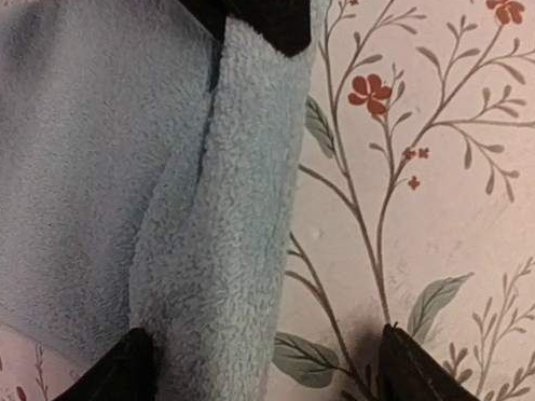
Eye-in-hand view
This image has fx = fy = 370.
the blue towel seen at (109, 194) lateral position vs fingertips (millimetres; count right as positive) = -57
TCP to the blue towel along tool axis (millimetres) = 45
